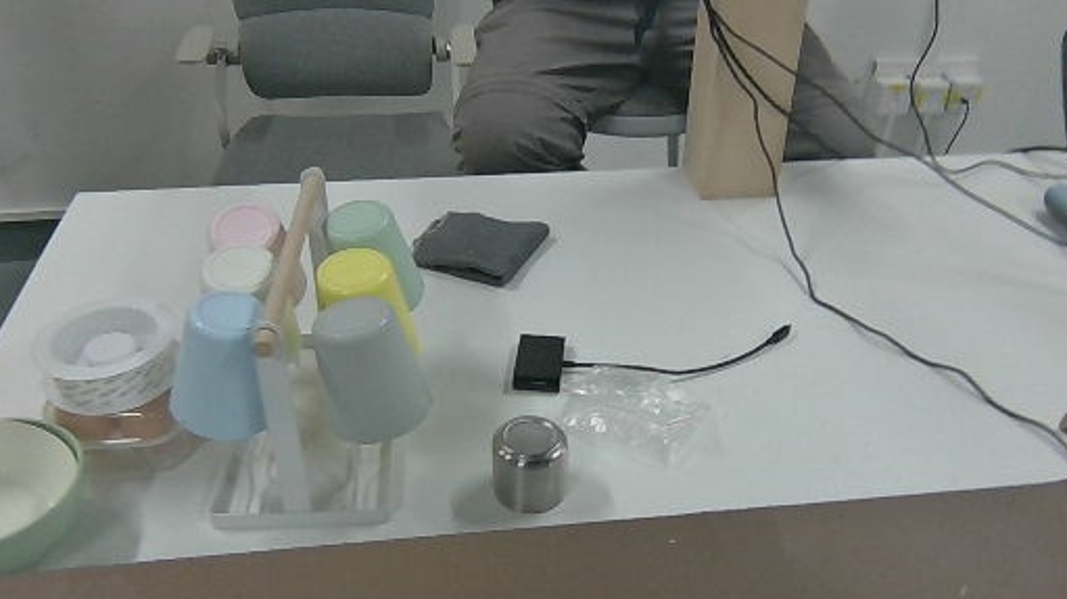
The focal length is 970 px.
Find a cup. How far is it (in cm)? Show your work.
Position in the image: (372, 376)
Endpoints: (350, 299), (392, 439)
Span in pixels = √((392 - 350)² + (439 - 299)²) = 146 px
True span ≈ 10.0 cm
Depth = focal length · true span / span in pixels = 970 · 10.0 / 146 = 66.4 cm
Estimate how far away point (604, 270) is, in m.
1.014
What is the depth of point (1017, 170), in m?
1.227
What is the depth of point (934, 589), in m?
0.541
